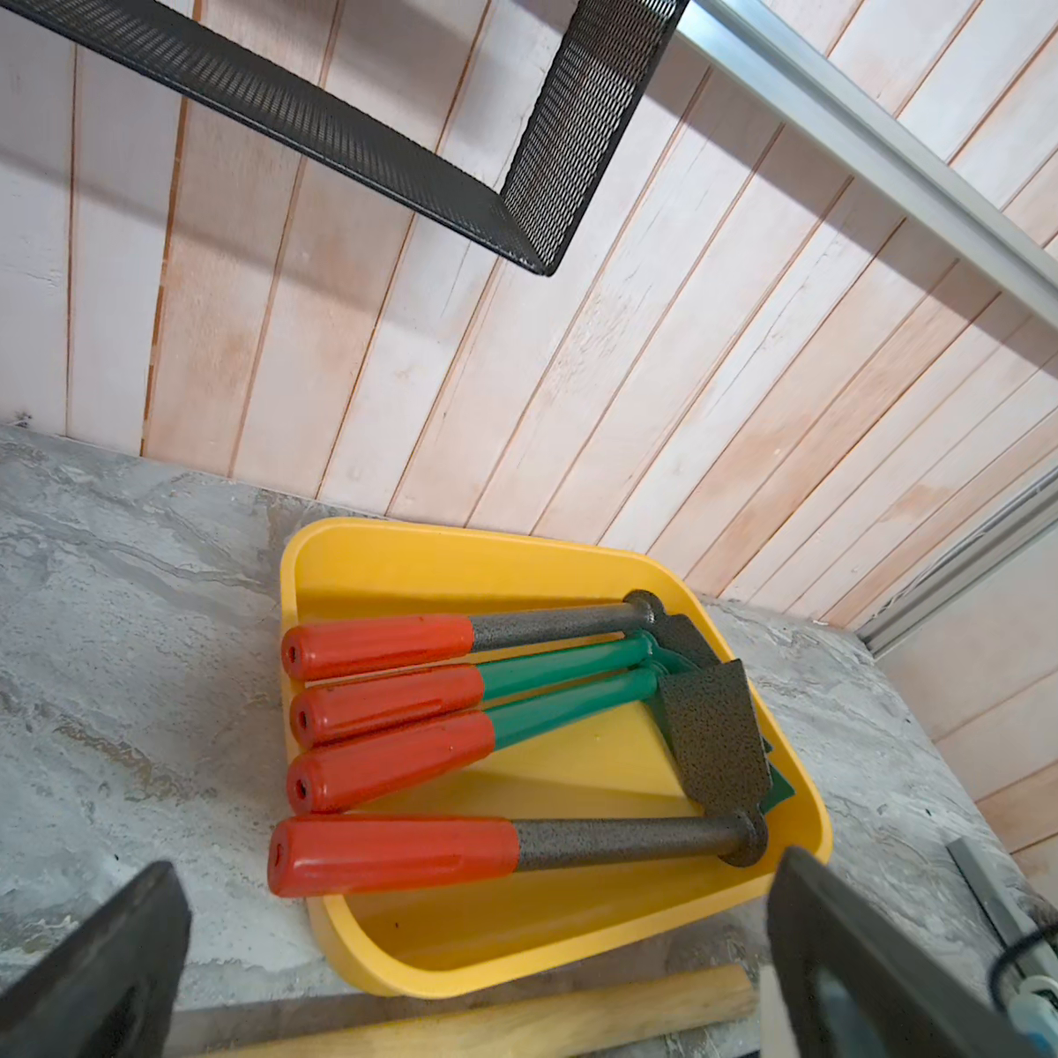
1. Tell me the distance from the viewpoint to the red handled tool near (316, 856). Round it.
~21 cm
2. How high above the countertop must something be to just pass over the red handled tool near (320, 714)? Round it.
~10 cm
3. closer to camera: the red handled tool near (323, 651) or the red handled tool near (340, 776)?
the red handled tool near (340, 776)
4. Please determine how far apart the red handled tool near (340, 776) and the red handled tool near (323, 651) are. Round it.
~6 cm
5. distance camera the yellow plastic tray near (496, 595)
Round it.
~45 cm
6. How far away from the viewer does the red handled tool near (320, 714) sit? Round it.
~25 cm
